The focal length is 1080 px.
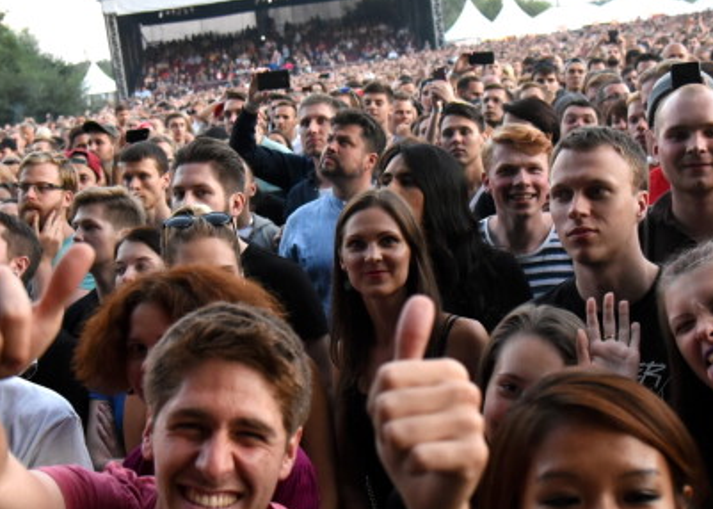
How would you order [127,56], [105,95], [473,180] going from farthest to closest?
[105,95] → [127,56] → [473,180]

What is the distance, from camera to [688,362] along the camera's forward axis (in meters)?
2.74

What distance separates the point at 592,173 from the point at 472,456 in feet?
8.31

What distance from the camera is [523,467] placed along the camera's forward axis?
2031 millimetres

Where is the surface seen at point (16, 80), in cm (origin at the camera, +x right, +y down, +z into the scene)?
(-1648, -840, 5305)

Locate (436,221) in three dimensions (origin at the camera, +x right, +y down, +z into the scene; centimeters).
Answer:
(34, -14, 459)

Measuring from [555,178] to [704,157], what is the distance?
2.15 ft

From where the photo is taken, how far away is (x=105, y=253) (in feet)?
16.3

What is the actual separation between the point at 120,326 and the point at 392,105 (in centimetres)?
773

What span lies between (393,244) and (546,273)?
1.11 metres

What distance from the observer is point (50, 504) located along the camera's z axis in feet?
6.42

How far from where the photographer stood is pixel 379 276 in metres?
3.75

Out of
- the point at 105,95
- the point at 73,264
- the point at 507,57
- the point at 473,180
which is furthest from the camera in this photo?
the point at 105,95

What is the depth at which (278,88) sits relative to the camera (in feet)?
25.5

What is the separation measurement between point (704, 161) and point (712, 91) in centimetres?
36

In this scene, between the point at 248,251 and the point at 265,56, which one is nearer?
the point at 248,251

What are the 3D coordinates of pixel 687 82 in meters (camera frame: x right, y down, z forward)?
(1.52, -0.79, 5.02)

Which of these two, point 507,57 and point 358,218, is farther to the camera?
point 507,57

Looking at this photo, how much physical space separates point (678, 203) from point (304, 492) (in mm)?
2196

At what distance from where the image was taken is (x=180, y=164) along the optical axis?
5.46m

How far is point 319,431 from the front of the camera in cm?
339

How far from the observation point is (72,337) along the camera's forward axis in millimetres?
4186
